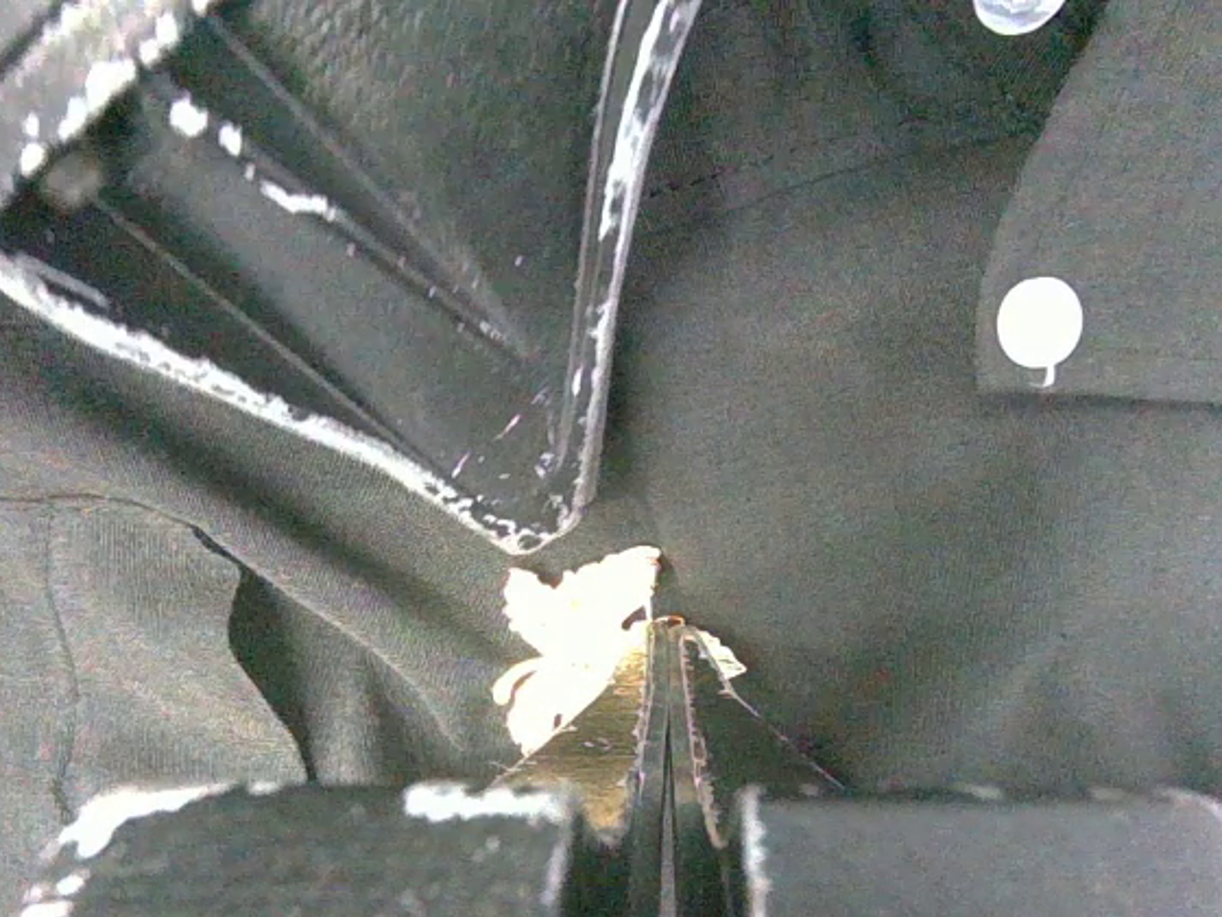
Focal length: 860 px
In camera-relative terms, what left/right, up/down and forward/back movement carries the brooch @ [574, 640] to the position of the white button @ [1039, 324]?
Right: 6.7 cm / up: 4.7 cm / back: 3.9 cm
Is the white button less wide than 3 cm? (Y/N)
Y
